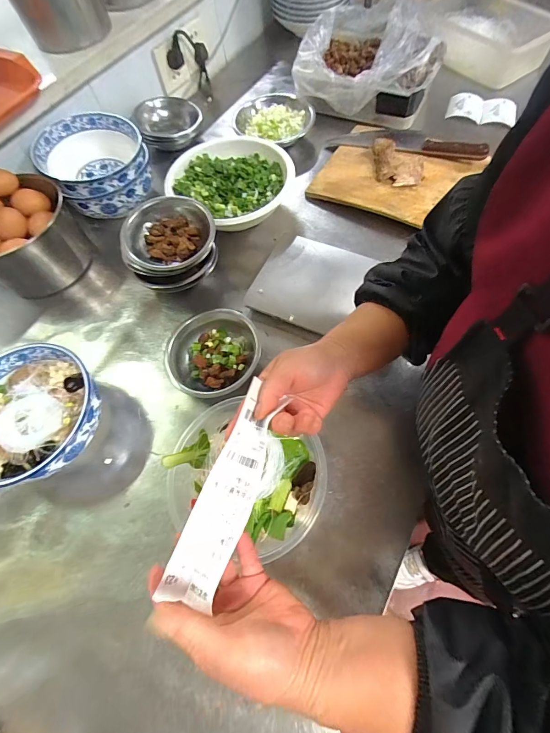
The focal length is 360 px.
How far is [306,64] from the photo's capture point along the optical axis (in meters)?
0.681

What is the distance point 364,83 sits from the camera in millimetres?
640

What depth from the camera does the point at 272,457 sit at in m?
0.408

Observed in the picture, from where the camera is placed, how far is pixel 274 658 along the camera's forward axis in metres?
0.251

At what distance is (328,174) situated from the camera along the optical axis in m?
0.648

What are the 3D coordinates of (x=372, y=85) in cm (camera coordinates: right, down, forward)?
(18.7, -53.6, 63.6)

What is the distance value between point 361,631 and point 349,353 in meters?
0.219

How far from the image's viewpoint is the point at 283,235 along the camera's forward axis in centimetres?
61.4

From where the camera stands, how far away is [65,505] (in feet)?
1.593

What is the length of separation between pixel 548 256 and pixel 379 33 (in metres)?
0.844

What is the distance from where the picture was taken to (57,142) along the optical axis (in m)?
0.633

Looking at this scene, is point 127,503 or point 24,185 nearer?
point 127,503

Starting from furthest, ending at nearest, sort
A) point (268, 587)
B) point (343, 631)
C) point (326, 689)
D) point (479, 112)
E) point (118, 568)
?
point (479, 112), point (118, 568), point (268, 587), point (343, 631), point (326, 689)

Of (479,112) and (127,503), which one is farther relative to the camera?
(479,112)

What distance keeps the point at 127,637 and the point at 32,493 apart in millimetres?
208

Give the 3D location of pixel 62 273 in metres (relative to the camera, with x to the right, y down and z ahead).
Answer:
(-0.358, -0.161, 0.626)

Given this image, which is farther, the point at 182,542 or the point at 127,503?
the point at 127,503

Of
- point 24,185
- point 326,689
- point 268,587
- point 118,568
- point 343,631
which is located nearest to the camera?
point 326,689

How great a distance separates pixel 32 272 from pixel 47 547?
15.70 inches

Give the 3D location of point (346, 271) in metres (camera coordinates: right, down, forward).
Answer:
(0.115, -0.153, 0.558)

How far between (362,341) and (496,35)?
95.5 centimetres

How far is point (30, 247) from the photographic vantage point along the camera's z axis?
1.834 ft

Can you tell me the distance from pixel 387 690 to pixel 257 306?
43.8 cm
